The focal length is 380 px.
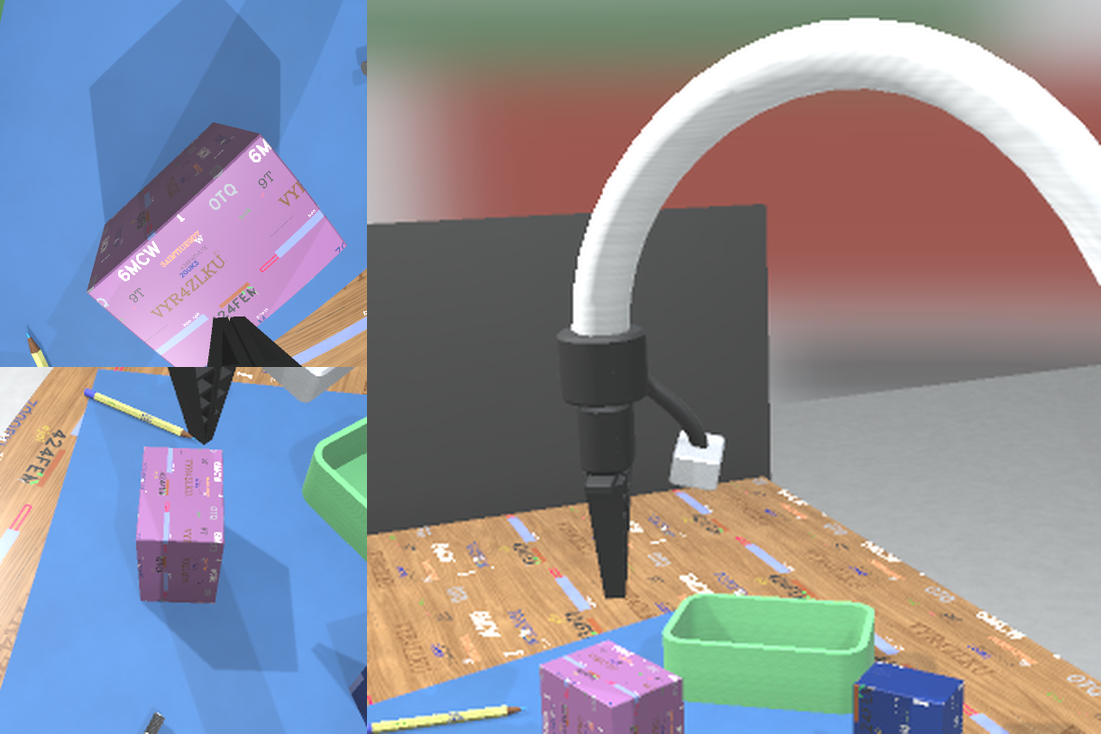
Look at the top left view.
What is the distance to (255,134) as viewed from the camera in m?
0.150

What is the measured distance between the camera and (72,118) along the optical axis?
22.9cm

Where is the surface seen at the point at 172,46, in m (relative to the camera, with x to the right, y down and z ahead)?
(-0.005, -0.085, 0.228)

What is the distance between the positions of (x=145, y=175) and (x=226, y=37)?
0.102m

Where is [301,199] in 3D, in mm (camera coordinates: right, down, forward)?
(49, 7, 154)

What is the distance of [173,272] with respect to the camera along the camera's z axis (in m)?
0.154

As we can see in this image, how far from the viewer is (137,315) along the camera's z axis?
0.512ft

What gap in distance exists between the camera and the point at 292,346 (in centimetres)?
28.4

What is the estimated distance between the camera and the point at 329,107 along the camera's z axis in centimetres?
24.7

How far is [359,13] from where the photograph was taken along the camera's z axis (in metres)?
0.237

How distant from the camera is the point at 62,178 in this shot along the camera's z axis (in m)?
0.236

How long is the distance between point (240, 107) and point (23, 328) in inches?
8.65

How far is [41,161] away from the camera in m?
0.232

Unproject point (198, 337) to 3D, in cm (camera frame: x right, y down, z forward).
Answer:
(0.8, 6.8, 16.2)
